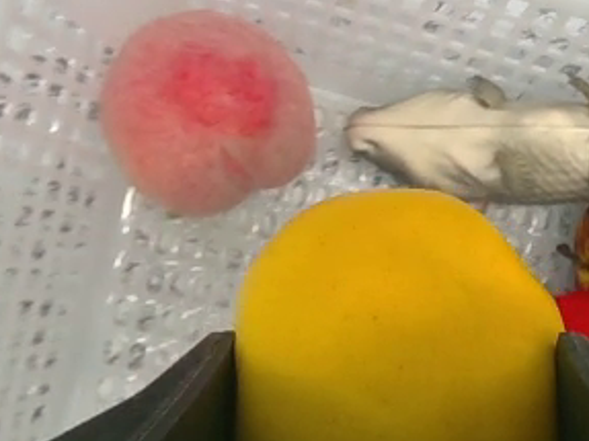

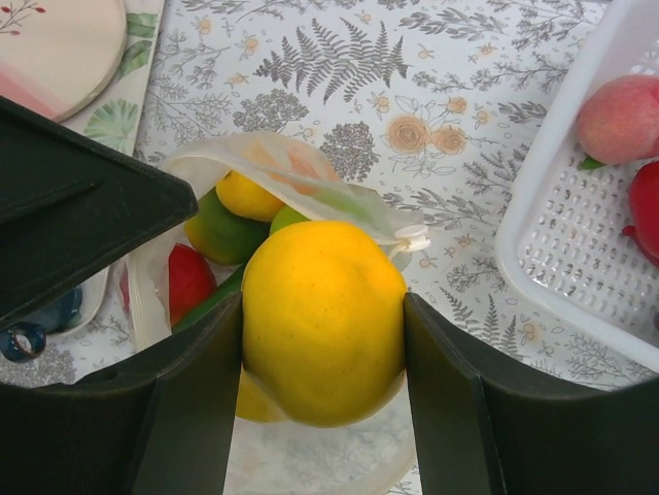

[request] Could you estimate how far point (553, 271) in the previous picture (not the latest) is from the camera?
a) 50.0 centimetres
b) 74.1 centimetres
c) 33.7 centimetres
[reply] c)
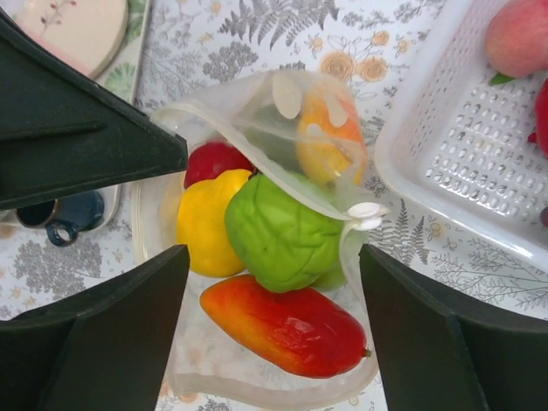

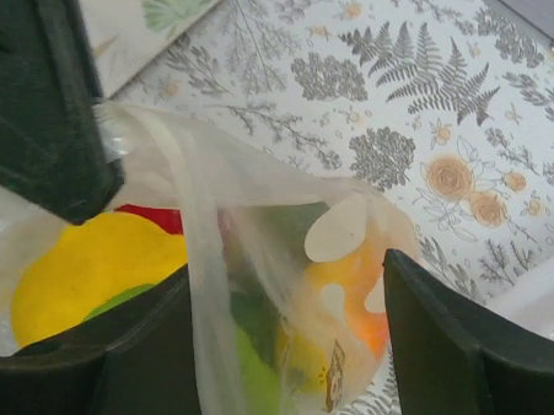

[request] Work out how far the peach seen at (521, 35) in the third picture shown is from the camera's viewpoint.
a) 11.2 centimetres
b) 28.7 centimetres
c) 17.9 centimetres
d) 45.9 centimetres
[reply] b)
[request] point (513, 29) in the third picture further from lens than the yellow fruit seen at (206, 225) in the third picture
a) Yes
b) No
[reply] a)
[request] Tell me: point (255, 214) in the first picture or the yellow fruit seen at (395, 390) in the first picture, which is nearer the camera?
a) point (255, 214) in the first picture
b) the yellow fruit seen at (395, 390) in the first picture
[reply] b)
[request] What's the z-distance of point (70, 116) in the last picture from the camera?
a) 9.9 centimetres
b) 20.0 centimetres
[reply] a)
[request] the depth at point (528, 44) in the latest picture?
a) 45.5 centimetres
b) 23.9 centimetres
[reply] a)
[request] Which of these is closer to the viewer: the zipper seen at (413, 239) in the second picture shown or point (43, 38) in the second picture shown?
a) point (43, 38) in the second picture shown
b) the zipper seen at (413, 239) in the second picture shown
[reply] b)
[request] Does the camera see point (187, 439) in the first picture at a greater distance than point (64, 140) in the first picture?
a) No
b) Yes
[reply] a)
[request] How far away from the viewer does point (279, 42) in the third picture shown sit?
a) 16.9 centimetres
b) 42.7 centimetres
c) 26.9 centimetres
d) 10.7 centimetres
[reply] b)
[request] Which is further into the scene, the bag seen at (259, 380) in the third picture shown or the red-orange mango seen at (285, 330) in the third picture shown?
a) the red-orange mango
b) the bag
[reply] b)
